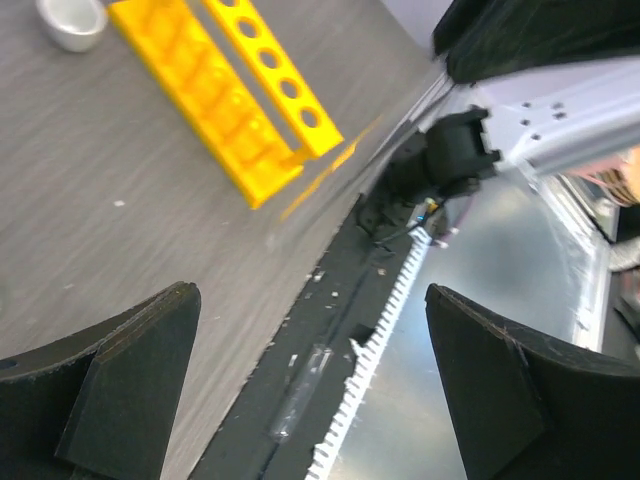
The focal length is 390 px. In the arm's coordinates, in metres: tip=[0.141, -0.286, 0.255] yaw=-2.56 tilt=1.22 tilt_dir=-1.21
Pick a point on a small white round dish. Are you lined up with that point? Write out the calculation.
Small white round dish: at (74, 22)
Where the gripper would land, going straight down: (174, 328)
Error right in the picture ~ -0.116 m
Error up in the picture ~ 0.262 m
Picture right, in the arm's axes = (cos(yaw), sin(yaw)) = (cos(-2.56), sin(-2.56)) = (-0.836, -0.549)
Picture up, in the arm's axes = (-sin(yaw), cos(yaw)) = (0.549, -0.836)
Move = error right * picture right + error up * picture up = -0.116 * (-0.836, -0.549) + 0.262 * (0.549, -0.836) = (0.241, -0.155) m
Goal = tip + move = (0.141, -0.286) + (0.241, -0.155) = (0.382, -0.441) m
Length of the move = sqrt(0.241**2 + (-0.155)**2) = 0.287 m
Lined up (within 0.02 m)? 0.287 >= 0.02, so no
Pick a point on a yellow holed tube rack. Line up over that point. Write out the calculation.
Yellow holed tube rack: at (163, 29)
Where the gripper would land, going straight down: (174, 328)
Error right in the picture ~ -0.045 m
Error up in the picture ~ 0.285 m
Picture right, in the arm's axes = (cos(yaw), sin(yaw)) = (cos(-2.56), sin(-2.56)) = (-0.836, -0.549)
Picture up, in the arm's axes = (-sin(yaw), cos(yaw)) = (0.549, -0.836)
Move = error right * picture right + error up * picture up = -0.045 * (-0.836, -0.549) + 0.285 * (0.549, -0.836) = (0.194, -0.214) m
Goal = tip + move = (0.141, -0.286) + (0.194, -0.214) = (0.335, -0.500) m
Length of the move = sqrt(0.194**2 + (-0.214)**2) = 0.289 m
Already lined up (within 0.02 m)? 0.289 >= 0.02, so no
